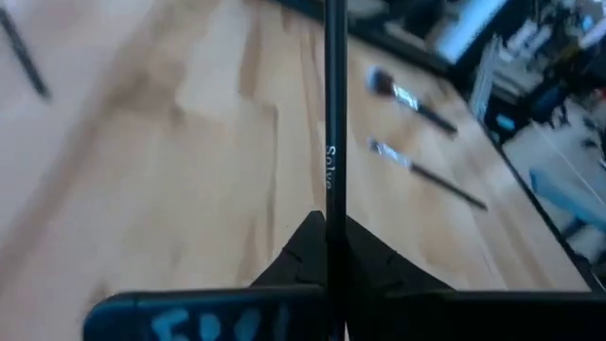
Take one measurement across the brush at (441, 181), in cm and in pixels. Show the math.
True size ≈ 15.8 cm
Edges: (367, 141), (487, 206)
Size in pixels = √((487 − 367)² + (206 − 141)²) = 136 px
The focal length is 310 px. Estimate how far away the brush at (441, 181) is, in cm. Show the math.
Distance from the camera = focal length × true size ÷ size in pixels = 310 × 15.8 ÷ 136 = 36.0 cm
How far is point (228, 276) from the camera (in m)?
0.173
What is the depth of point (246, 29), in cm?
38.0
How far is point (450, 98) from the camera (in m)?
0.539
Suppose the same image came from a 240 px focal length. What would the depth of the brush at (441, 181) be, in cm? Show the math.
Distance from the camera = focal length × true size ÷ size in pixels = 240 × 15.8 ÷ 136 = 27.9 cm
